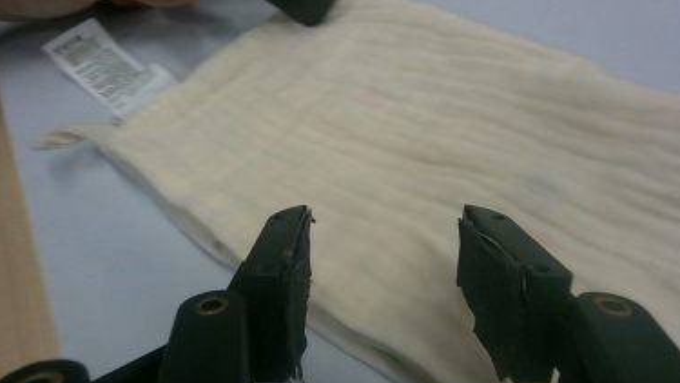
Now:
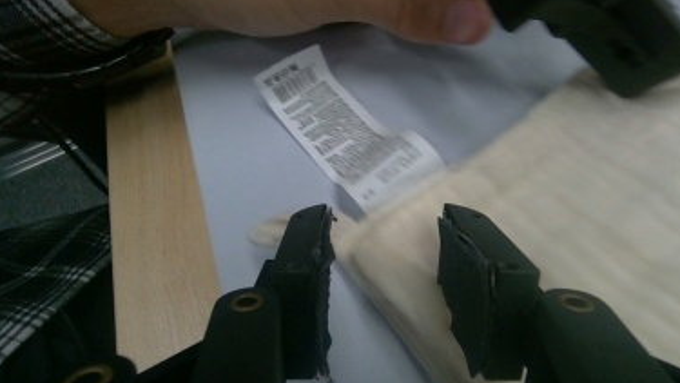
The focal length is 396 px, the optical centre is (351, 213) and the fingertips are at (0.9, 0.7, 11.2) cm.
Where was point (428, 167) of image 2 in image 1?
[162, 82]
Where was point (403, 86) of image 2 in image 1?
[171, 44]
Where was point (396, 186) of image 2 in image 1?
[140, 97]
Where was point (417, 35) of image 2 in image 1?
out of view
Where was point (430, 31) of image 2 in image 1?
out of view
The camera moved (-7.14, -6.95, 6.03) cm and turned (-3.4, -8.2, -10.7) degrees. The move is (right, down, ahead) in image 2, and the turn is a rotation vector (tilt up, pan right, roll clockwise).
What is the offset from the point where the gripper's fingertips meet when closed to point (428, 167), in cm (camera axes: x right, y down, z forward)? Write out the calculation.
In image 1: (162, 82)
Lens distortion: small
Without the rotation = (162, 82) rotated by (3.4, 8.2, 10.7) degrees = (252, 36)
Disparity in x = 252 − 428 = -176 px
Pixels from centre = 252 − 351 = -99 px
Depth = (focal length × move right − pixels from centre × move ahead) ÷ disparity = (396 × (-7.14) − (-99) × 6.03) ÷ (-176) = (-2827.44 − (-596.97)) ÷ (-176) = -2230.47 ÷ (-176) = 12.7 cm
Right of the camera = (x − centre x) × depth ÷ focal length = (428 − 351) × 12.7 ÷ 396 = 2.5 cm
Down from the camera = (y − centre y) × depth ÷ focal length = (167 − 213) × 12.7 ÷ 396 = -1.5 cm
Offset = (right, down, depth) − fingertips = (2.5, -1.5, 12.7) − (0.9, 0.7, 11.2) = (1.6, -2.2, 1.5) cm
Between the fingers? no
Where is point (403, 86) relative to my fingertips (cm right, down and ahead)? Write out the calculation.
In image 1: (171, 44)
Lens distortion: small
Without the rotation = (171, 44) rotated by (3.4, 8.2, 10.7) degrees = (266, -1)
Disparity in x = 266 − 403 = -137 px
Pixels from centre = 266 − 351 = -85 px
Depth = (focal length × move right − pixels from centre × move ahead) ÷ disparity = (396 × (-7.14) − (-85) × 6.03) ÷ (-137) = (-2827.44 − (-512.55)) ÷ (-137) = -2314.89 ÷ (-137) = 16.9 cm
Right of the camera = (x − centre x) × depth ÷ focal length = (403 − 351) × 16.9 ÷ 396 = 2.2 cm
Down from the camera = (y − centre y) × depth ÷ focal length = (86 − 213) × 16.9 ÷ 396 = -5.4 cm
Offset = (right, down, depth) − fingertips = (2.2, -5.4, 16.9) − (0.9, 0.7, 11.2) = (1.3, -6.1, 5.7) cm
Between the fingers? no
